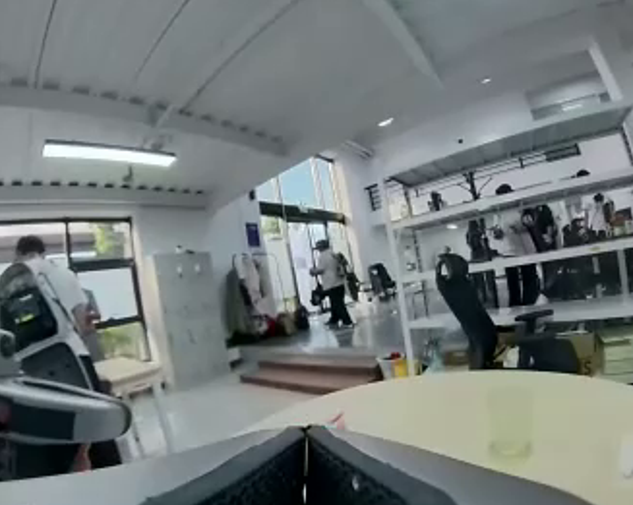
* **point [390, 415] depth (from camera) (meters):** 0.62
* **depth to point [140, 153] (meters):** 2.35
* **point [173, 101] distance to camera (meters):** 2.24
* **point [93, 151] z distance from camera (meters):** 2.06
